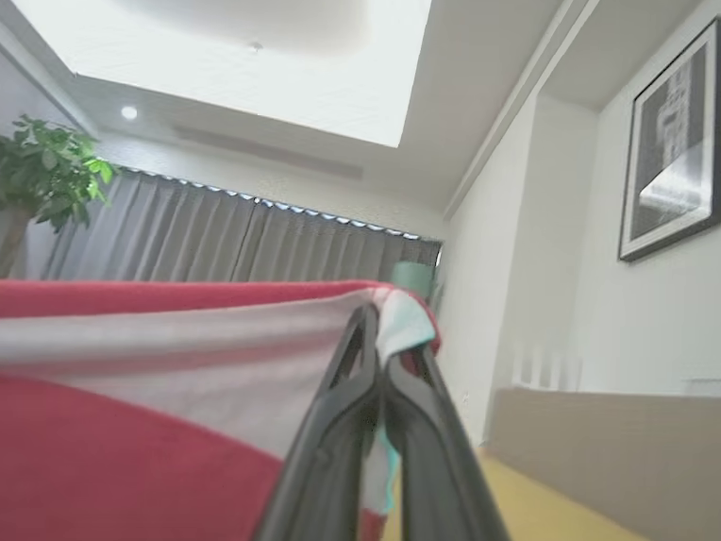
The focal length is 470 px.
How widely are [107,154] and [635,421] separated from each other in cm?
421.4

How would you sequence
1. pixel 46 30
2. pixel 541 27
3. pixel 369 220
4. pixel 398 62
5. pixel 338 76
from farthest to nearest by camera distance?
pixel 369 220 > pixel 46 30 > pixel 338 76 > pixel 398 62 > pixel 541 27

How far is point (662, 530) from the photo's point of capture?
27.01 inches

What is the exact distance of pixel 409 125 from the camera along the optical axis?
2.88 m

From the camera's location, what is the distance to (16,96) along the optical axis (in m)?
3.04

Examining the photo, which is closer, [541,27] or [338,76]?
[541,27]

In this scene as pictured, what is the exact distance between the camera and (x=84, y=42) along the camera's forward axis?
9.641ft

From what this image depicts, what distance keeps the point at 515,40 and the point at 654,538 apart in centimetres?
199.5

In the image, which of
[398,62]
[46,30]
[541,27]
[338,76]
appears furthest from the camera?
[46,30]

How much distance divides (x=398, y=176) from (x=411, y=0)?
62.90 inches

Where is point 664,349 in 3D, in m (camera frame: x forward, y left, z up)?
(1.171, -0.795, -0.207)

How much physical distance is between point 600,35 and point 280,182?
2770 millimetres

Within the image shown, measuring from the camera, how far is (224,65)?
9.270ft

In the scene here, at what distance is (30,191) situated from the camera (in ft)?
9.55

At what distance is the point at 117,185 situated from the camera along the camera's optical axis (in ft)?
12.69

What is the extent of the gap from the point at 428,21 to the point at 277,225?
215.9 centimetres

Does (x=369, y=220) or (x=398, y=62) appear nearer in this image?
(x=398, y=62)

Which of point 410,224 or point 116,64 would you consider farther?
point 410,224

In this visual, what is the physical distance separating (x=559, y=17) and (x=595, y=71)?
25.2cm

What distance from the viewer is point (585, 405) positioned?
101.3 cm

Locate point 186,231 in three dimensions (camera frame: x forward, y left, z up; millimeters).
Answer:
(3800, 1395, 309)

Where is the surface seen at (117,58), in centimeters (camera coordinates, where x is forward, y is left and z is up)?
(301.8, 154.4, 135.1)

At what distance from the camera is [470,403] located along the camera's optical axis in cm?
188.3
